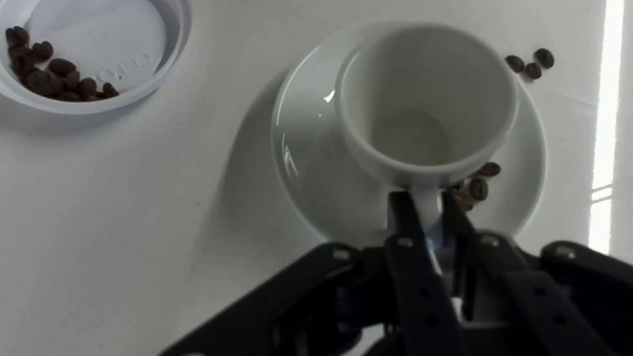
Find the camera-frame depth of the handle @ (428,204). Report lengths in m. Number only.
0.151

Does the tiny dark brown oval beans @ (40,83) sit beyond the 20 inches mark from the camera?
no

